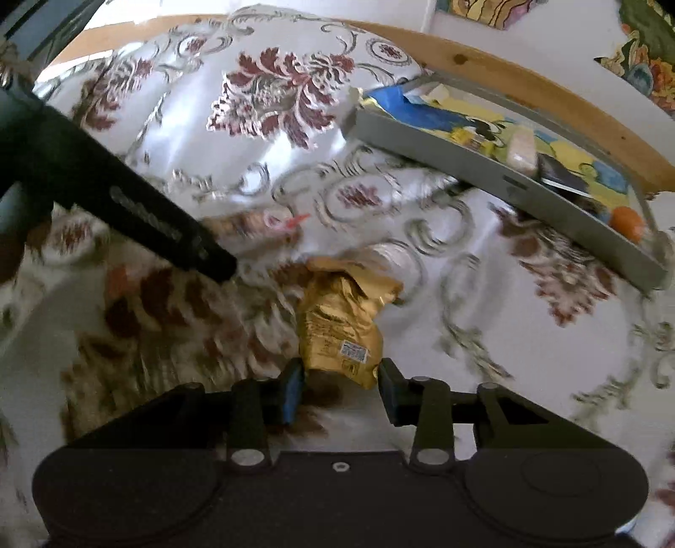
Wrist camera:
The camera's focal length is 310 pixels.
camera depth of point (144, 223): 8.8 centimetres
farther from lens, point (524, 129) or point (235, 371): point (524, 129)
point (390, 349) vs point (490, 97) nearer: point (390, 349)
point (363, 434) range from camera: 14.5 centimetres
